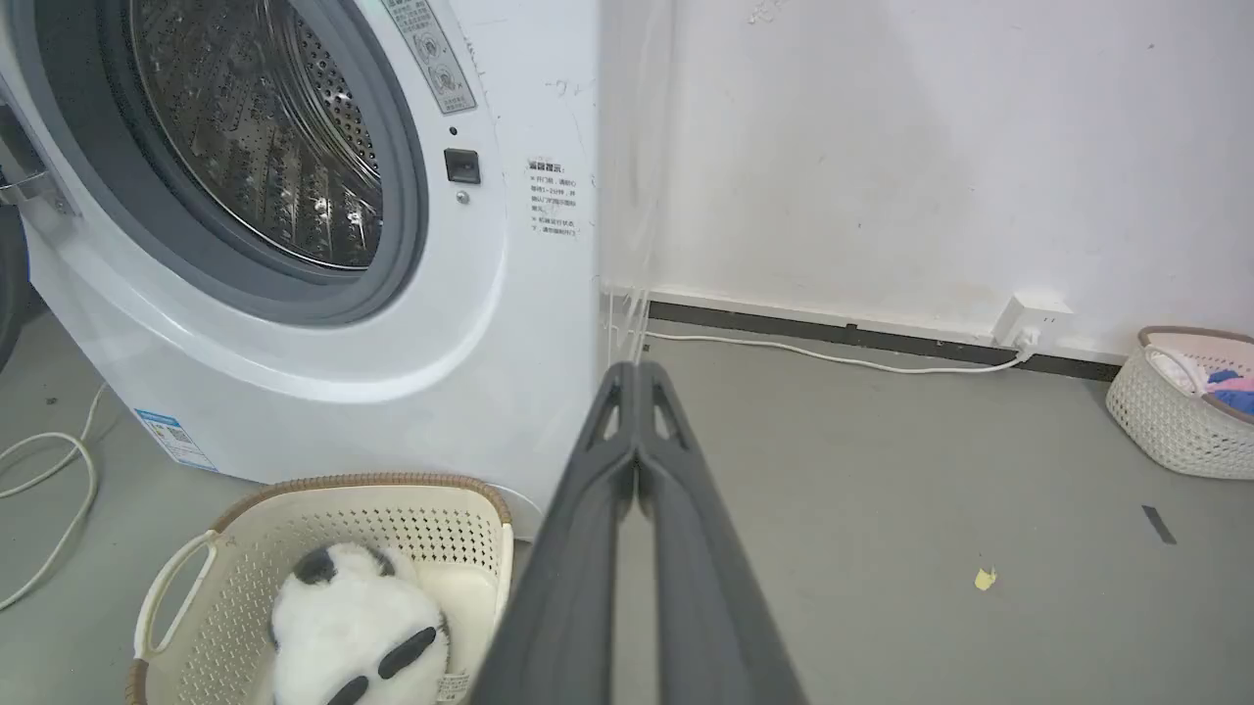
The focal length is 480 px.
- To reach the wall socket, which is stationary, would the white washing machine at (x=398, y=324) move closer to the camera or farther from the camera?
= farther
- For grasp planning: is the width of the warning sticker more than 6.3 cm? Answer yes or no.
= No.
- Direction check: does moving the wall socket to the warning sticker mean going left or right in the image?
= left
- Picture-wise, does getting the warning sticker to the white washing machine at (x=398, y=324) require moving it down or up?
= down
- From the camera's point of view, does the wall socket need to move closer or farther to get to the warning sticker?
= closer
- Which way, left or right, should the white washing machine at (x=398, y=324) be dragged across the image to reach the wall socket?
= right
